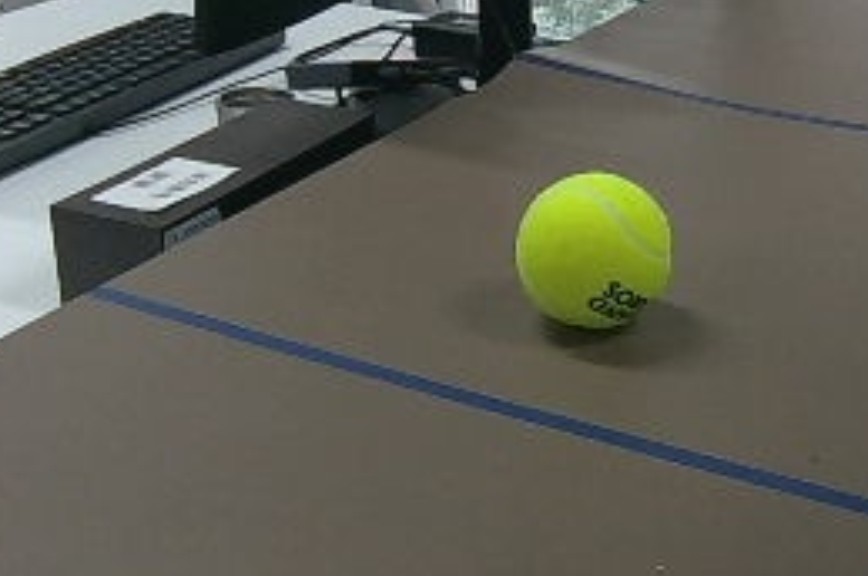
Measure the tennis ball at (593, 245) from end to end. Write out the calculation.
Physical span ≈ 6.7 cm
Edge pixels: (593, 172), (593, 326)
Span in pixels = 326 - 172 = 154 px
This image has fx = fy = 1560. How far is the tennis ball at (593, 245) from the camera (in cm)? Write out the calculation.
Distance = focal length · physical span / span in pixels = 1560 · 6.7 / 154 = 67.9 cm
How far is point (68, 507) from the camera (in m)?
0.551
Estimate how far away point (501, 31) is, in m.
1.168
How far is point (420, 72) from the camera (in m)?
1.211
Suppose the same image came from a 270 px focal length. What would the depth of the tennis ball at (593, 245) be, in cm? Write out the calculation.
Distance = focal length · physical span / span in pixels = 270 · 6.7 / 154 = 11.7 cm
